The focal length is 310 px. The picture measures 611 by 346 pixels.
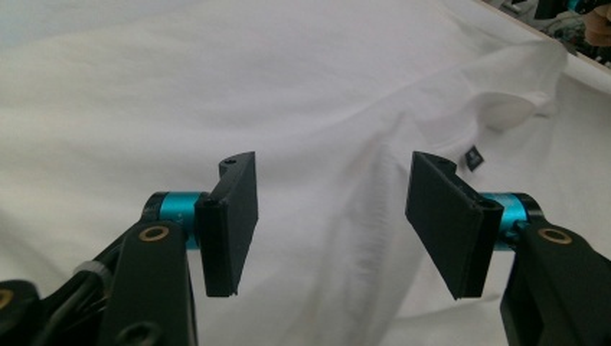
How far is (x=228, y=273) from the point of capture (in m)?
0.08

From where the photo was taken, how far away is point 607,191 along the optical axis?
0.24m

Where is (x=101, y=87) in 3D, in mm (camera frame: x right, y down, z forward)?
(-112, -47, 171)

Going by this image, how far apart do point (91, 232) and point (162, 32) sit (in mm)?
156

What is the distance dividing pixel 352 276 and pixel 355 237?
2.0 cm

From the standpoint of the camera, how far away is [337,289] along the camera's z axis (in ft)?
0.44

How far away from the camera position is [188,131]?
0.17m

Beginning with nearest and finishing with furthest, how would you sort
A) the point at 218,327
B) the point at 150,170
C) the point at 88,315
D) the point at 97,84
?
1. the point at 88,315
2. the point at 218,327
3. the point at 150,170
4. the point at 97,84

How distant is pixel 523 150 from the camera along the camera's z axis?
243mm

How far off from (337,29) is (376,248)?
0.21 m

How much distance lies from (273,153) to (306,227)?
0.154ft

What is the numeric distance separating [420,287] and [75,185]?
0.520 feet

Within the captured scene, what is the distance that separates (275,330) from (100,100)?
0.481 ft

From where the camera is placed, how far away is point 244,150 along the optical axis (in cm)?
16.8

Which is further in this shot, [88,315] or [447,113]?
[447,113]

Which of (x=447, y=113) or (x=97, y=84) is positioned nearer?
(x=97, y=84)

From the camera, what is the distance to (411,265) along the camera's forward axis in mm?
150

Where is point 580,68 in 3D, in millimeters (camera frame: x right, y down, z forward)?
(350, -131, 393)

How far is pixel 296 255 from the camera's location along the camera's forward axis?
0.14 m

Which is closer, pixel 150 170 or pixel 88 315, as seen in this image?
pixel 88 315

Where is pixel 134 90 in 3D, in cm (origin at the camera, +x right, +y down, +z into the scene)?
(-9.6, -4.6, 17.6)

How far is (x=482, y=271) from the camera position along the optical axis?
74mm

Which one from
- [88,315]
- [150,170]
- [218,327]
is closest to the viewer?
[88,315]
